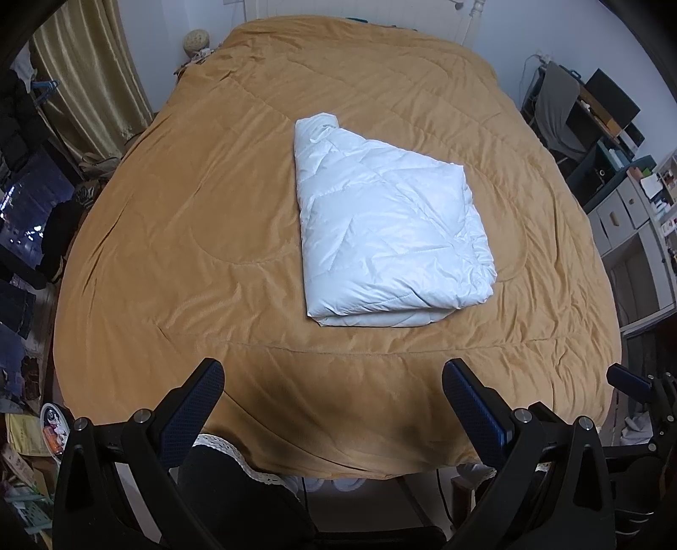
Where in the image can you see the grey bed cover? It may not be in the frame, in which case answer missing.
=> missing
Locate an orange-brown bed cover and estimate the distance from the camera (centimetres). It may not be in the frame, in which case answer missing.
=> 212,203, 47.9 centimetres
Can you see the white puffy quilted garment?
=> yes
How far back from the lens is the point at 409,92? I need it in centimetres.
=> 72.0 centimetres
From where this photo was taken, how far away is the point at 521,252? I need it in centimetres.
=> 48.4 centimetres
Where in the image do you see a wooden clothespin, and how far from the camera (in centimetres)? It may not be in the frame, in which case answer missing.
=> missing
